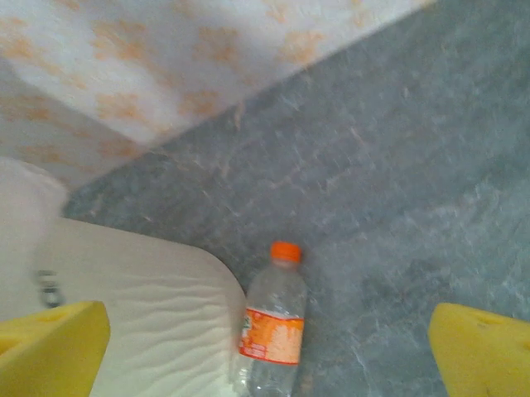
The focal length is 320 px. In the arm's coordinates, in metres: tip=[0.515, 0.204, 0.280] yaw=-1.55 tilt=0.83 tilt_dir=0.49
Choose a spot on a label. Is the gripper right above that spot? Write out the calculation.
Label: pixel (271, 338)
Spot straight below the gripper: (385, 293)
Gap right in the image ≈ -0.097 m
Gap up in the image ≈ -0.039 m
Image right, in the arm's axes = (cos(yaw), sin(yaw)) = (cos(-1.55), sin(-1.55)) = (0.021, -1.000)
Image up, in the arm's axes = (-sin(yaw), cos(yaw)) = (1.000, 0.021)
Move = gap right × image right + gap up × image up = -0.097 × (0.021, -1.000) + (-0.039) × (1.000, 0.021) = (-0.041, 0.096) m
Goal = tip + move = (0.515, 0.204) + (-0.041, 0.096) = (0.474, 0.300) m
Length of the move = √((-0.041)² + 0.096²) = 0.104 m
Lined up (within 0.02 m)? 0.104 ≥ 0.02, so no
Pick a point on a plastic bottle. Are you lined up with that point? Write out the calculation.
Plastic bottle: pixel (266, 361)
Spot straight below the gripper: (385, 293)
Gap right in the image ≈ -0.101 m
Gap up in the image ≈ -0.059 m
Image right, in the arm's axes = (cos(yaw), sin(yaw)) = (cos(-1.55), sin(-1.55)) = (0.021, -1.000)
Image up, in the arm's axes = (-sin(yaw), cos(yaw)) = (1.000, 0.021)
Move = gap right × image right + gap up × image up = -0.101 × (0.021, -1.000) + (-0.059) × (1.000, 0.021) = (-0.061, 0.100) m
Goal = tip + move = (0.515, 0.204) + (-0.061, 0.100) = (0.454, 0.304) m
Length of the move = √((-0.061)² + 0.100²) = 0.117 m
Lined up (within 0.02 m)? 0.117 ≥ 0.02, so no
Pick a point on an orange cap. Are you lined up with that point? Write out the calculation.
Orange cap: pixel (284, 251)
Spot straight below the gripper: (385, 293)
Gap right in the image ≈ -0.091 m
Gap up in the image ≈ 0.042 m
Image right, in the arm's axes = (cos(yaw), sin(yaw)) = (cos(-1.55), sin(-1.55)) = (0.021, -1.000)
Image up, in the arm's axes = (-sin(yaw), cos(yaw)) = (1.000, 0.021)
Move = gap right × image right + gap up × image up = -0.091 × (0.021, -1.000) + 0.042 × (1.000, 0.021) = (0.040, 0.092) m
Goal = tip + move = (0.515, 0.204) + (0.040, 0.092) = (0.555, 0.296) m
Length of the move = √(0.040² + 0.092²) = 0.100 m
Lined up (within 0.02 m)? 0.100 ≥ 0.02, so no
